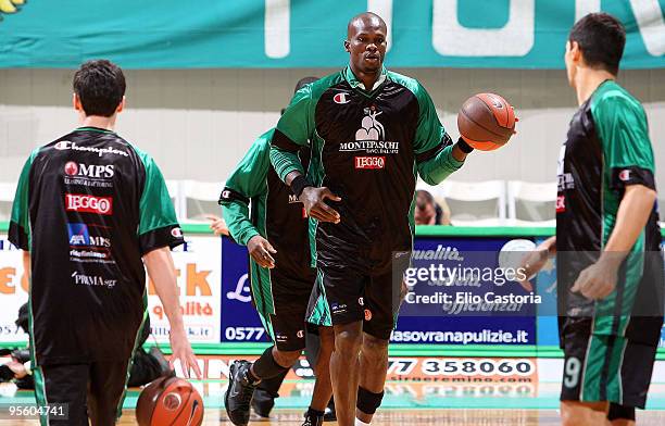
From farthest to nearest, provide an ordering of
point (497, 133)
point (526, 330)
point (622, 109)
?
point (526, 330) > point (497, 133) > point (622, 109)

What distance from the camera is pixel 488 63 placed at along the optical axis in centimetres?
2559

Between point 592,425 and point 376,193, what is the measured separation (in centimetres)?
397

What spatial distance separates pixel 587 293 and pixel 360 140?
4.13m

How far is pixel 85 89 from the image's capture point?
907 cm

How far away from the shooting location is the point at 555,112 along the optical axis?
28.4m

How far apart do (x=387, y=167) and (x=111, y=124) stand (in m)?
3.46

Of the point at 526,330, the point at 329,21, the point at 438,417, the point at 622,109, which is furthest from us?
the point at 329,21

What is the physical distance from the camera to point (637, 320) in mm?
8570

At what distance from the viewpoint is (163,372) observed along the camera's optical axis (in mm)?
16422

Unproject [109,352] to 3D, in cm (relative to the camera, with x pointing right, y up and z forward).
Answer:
(-94, -58, 886)

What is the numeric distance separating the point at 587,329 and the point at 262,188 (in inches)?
239

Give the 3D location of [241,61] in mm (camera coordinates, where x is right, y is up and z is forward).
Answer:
(-1099, 1837, 25625)

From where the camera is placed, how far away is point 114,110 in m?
9.20

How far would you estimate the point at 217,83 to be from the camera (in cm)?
2828

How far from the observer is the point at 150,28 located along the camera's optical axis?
25422 mm

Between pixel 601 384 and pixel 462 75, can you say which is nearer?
pixel 601 384

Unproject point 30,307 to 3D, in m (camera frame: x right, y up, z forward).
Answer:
(-1.27, -0.40, 8.91)

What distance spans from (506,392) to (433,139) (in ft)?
18.1

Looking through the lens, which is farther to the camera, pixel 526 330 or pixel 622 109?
pixel 526 330

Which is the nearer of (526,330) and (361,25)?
(361,25)

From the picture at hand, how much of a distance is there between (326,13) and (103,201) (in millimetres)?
16626

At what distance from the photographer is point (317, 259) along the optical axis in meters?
12.6
